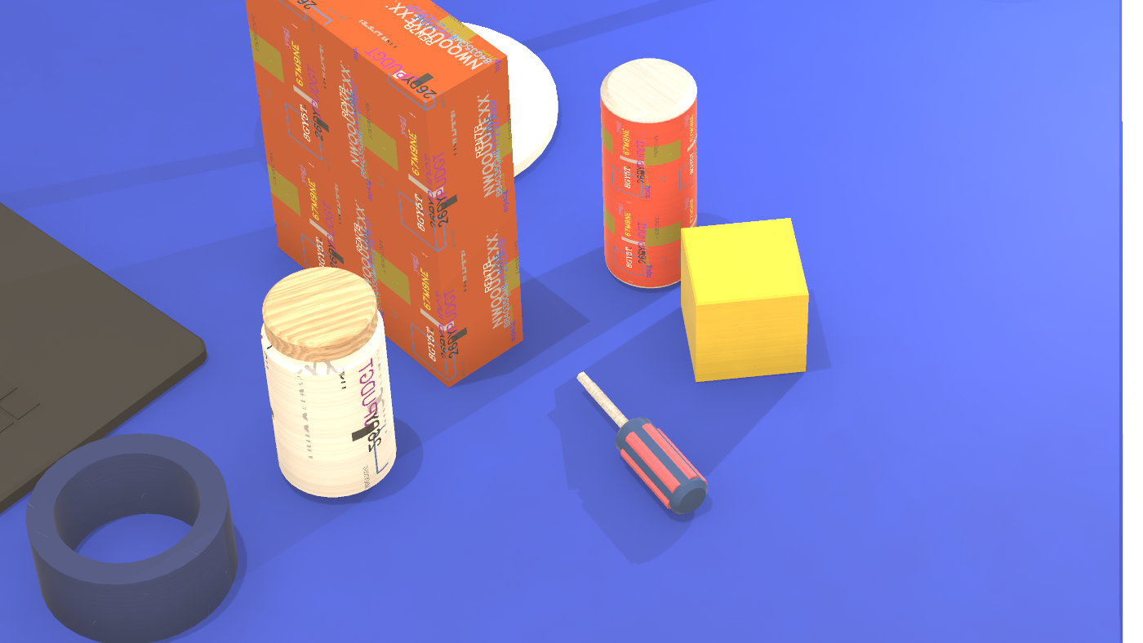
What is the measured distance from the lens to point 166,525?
63.36 inches

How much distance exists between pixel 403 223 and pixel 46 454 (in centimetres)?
23.2

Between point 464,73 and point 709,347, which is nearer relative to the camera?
point 464,73

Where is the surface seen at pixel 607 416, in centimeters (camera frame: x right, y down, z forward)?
(2.0, 5.2, 165.7)

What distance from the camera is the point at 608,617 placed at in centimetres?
155.6

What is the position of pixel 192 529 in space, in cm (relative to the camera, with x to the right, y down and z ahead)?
(-19.4, 10.7, 154.2)

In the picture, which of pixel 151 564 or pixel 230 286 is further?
pixel 230 286

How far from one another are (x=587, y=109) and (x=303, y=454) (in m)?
0.35

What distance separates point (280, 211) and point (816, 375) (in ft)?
1.06

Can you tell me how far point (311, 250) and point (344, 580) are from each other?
0.761 feet

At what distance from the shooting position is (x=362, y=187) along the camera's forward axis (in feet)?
5.36

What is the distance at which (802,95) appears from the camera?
6.049 feet

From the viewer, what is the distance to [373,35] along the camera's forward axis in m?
1.57

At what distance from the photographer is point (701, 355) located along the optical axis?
1.66 metres

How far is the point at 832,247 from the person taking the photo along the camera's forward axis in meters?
1.75

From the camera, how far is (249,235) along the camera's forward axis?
1.77 metres

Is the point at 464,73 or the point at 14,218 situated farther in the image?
the point at 14,218
